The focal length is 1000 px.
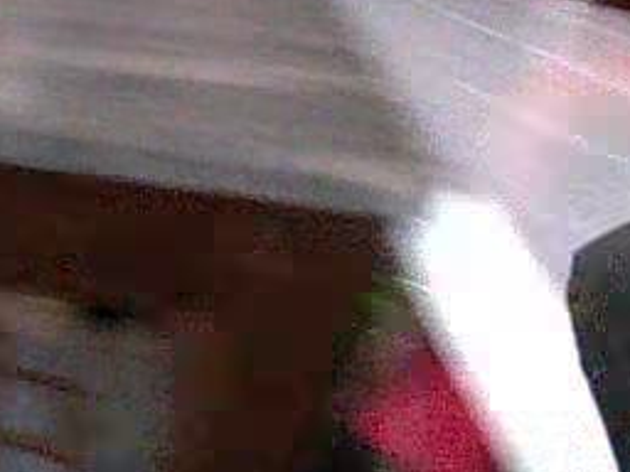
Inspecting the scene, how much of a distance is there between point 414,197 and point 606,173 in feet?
0.287

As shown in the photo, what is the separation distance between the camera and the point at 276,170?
1.185ft

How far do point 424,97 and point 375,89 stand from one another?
2.6cm

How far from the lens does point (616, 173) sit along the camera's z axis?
416 mm

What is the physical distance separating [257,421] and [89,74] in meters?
0.176

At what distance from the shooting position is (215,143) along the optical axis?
35.2 centimetres

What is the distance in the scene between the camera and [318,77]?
0.422 m

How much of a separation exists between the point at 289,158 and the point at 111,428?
0.549m

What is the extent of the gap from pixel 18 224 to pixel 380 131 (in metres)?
0.143

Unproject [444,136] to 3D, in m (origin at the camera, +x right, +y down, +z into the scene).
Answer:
(0.050, -0.040, 0.405)

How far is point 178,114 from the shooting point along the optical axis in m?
0.358

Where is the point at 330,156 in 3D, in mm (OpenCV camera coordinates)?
(5, -29, 366)

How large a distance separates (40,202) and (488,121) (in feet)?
0.632

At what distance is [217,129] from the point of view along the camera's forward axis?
0.357m

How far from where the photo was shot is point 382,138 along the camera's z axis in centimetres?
38.4

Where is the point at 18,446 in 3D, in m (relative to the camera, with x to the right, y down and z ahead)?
(-0.243, 0.173, 0.792)

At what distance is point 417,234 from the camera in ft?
1.270

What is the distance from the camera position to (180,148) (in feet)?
1.142
